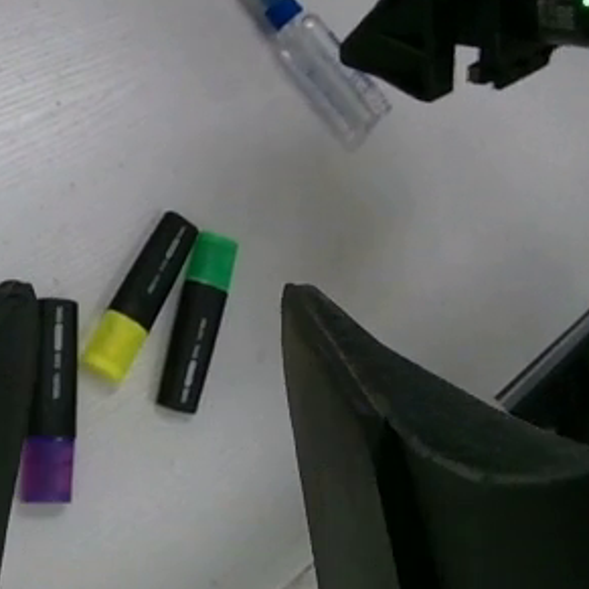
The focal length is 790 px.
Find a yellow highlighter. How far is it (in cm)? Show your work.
Position in the image: (138, 300)
Edge pixels: (99, 375), (182, 217)
Apparent size = sqrt((182 - 99)**2 + (375 - 217)**2) = 178 px
Real size ~ 10.3 cm
Distance = focal length * real size / apparent size = 790 * 10.3 / 178 = 45.7 cm
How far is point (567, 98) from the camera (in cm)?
65.9
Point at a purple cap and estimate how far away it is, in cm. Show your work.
Position in the image: (49, 454)
Edge pixels: (47, 438), (47, 502)
Apparent size = 502 - 438 = 64 px
Real size ~ 3.1 cm
Distance = focal length * real size / apparent size = 790 * 3.1 / 64 = 38.3 cm
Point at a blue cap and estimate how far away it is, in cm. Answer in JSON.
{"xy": [278, 3], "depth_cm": 53.0}
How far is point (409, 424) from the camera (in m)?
0.080
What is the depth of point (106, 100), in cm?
48.1
